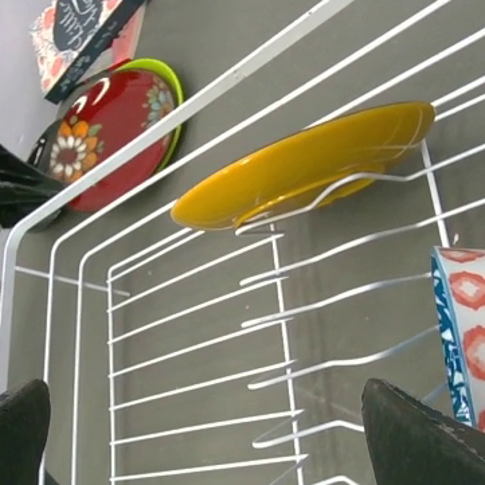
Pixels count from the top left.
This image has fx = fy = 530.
In the left-right direction, how far is the yellow plate at <282, 176> from the fingers?
(A) 3.4 centimetres to the left
(B) 3.4 centimetres to the right
Answer: (B) 3.4 centimetres to the right
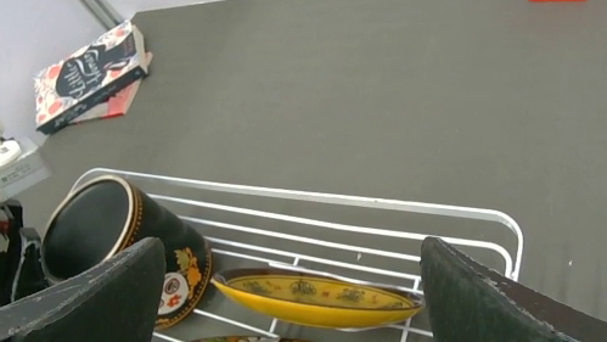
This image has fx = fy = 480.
In the left-right direction, how far is the mug at <107, 214> from the fingers?
(A) 15.5 centimetres to the left
(B) 15.5 centimetres to the right
Answer: (A) 15.5 centimetres to the left
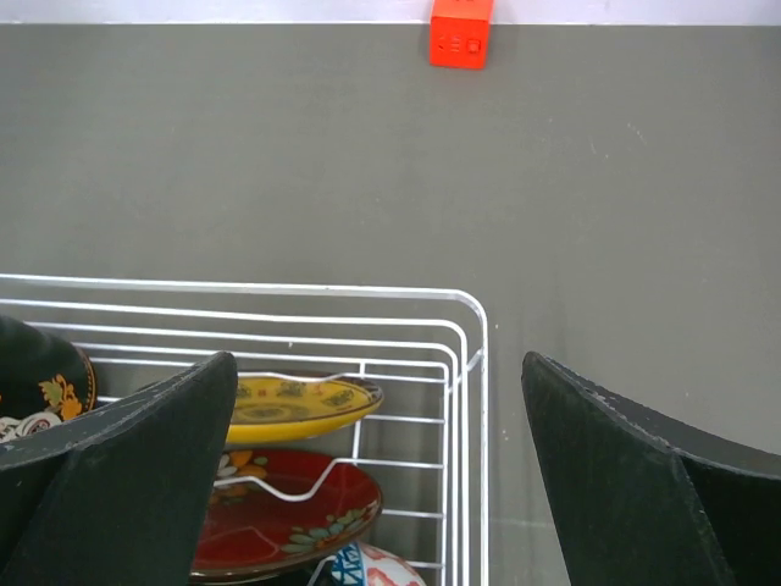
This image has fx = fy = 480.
In the left-right direction, how far is the yellow plate at <277, 409> from the fingers?
(A) 6.1 centimetres to the left
(B) 6.1 centimetres to the right
Answer: (A) 6.1 centimetres to the left
